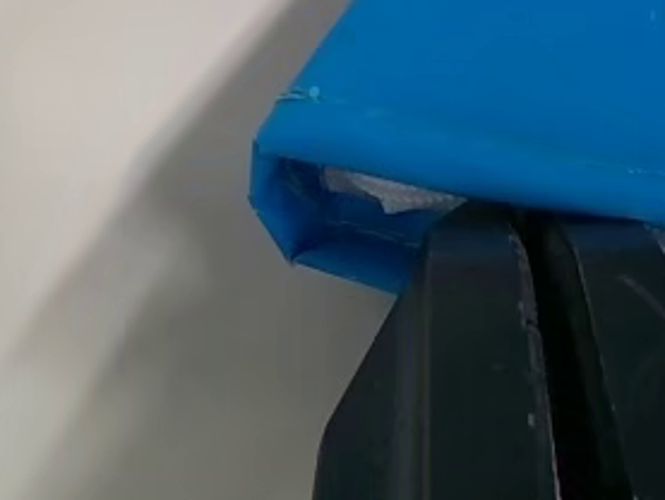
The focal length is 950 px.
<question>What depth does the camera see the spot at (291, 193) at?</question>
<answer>About 0.105 meters.</answer>
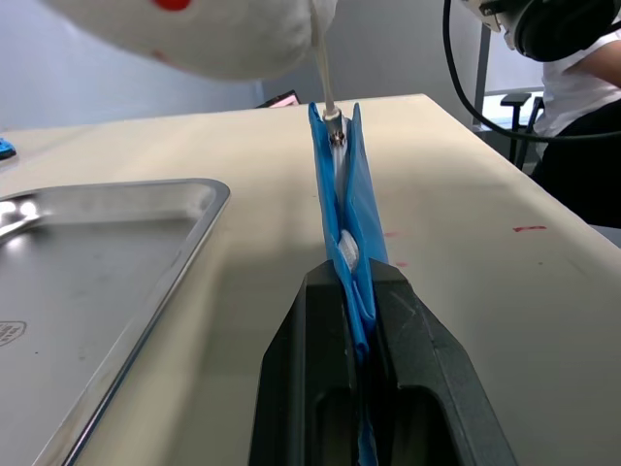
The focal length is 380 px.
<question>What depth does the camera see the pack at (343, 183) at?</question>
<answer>About 0.109 meters.</answer>
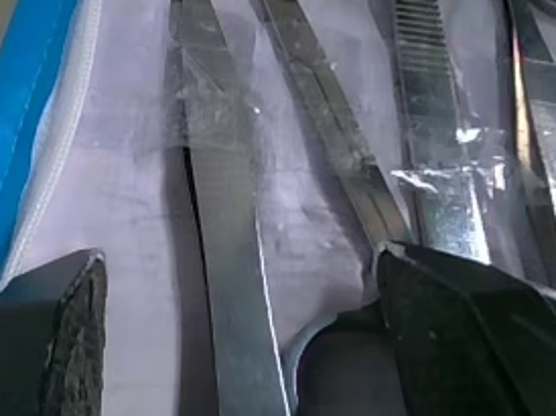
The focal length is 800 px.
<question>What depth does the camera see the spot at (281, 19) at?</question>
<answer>About 0.142 meters.</answer>
